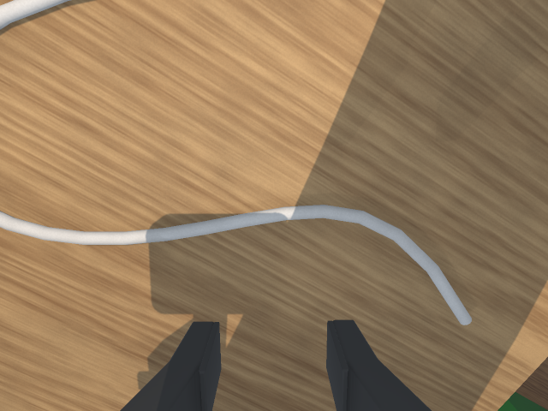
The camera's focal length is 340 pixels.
the surface at (445, 369) relative offset (hand frame) = right 105 millimetres / down 65 millimetres / forward 73 millimetres
left or right from the gripper to the surface at (110, 0) = left
lateral correction for the surface at (90, 316) = left
